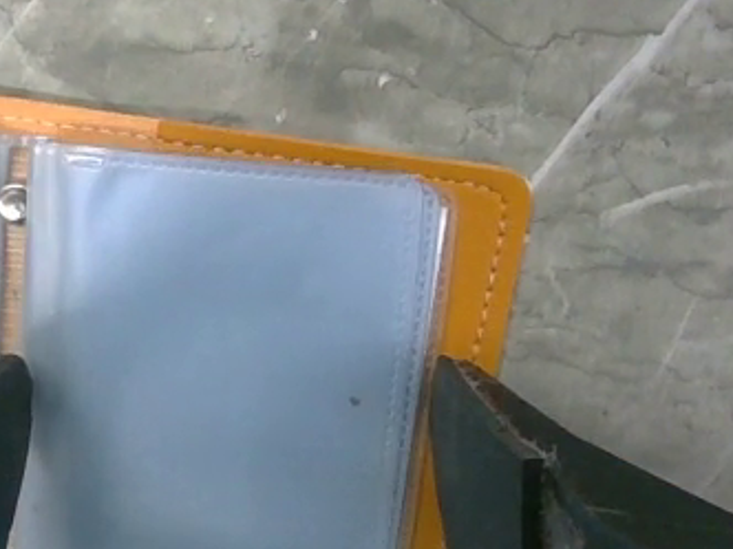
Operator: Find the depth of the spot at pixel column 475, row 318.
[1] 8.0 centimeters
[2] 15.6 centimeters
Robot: 2
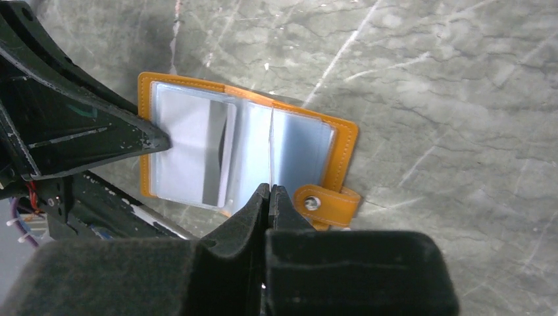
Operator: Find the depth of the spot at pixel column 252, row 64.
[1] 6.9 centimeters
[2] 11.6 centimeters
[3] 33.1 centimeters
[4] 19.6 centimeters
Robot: 4
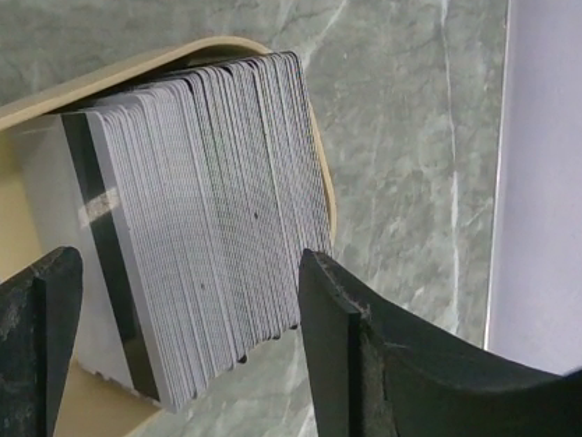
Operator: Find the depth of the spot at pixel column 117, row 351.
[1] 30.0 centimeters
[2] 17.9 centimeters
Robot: 2
